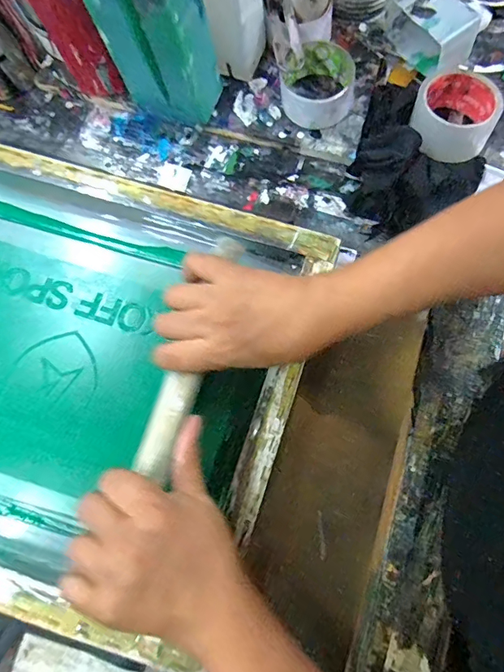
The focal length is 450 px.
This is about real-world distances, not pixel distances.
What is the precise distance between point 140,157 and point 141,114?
0.059 meters

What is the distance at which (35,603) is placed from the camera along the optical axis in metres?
0.405

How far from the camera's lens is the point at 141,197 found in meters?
0.486

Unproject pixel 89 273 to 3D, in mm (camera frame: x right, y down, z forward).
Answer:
(-173, -69, 512)

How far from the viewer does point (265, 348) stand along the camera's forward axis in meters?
0.351

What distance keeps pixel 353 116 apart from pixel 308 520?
0.456 meters

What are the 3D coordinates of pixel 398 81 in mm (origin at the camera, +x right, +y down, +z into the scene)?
(185, -320, 535)

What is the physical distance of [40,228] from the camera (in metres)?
0.528

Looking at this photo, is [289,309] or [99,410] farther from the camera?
[99,410]

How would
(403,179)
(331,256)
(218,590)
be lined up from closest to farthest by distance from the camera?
(218,590)
(331,256)
(403,179)

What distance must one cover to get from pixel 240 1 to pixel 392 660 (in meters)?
0.636

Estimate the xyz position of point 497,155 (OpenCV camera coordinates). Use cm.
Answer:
(29.0, -21.4, 49.5)

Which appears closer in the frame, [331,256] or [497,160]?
[331,256]

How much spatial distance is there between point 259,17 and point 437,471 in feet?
1.691

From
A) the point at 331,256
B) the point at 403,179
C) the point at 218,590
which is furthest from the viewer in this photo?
the point at 403,179

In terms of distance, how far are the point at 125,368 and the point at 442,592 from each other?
0.373 meters

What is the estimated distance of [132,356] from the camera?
49.2 centimetres

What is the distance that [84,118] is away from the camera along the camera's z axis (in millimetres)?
566

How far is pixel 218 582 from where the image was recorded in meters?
0.315

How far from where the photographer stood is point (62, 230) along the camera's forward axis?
0.524 meters

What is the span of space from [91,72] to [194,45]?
0.477 feet

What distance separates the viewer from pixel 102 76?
1.711ft
